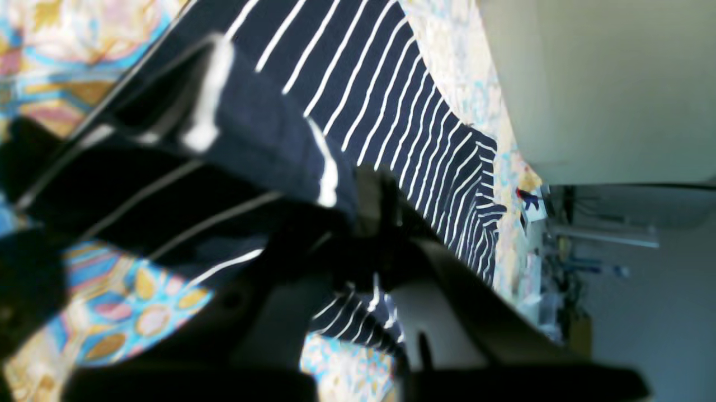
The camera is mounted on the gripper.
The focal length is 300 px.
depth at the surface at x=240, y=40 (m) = 0.204
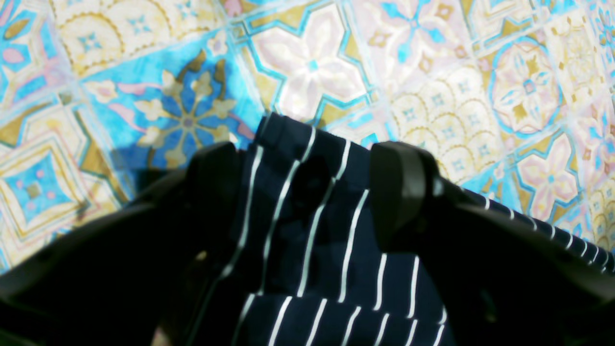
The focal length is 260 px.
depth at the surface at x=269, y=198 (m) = 0.165
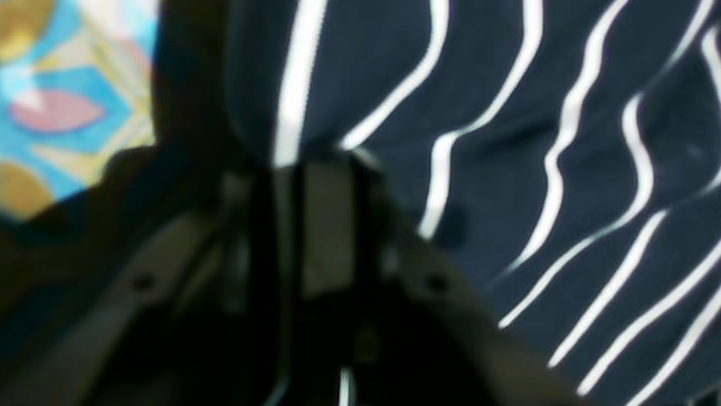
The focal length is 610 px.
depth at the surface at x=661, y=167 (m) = 0.202
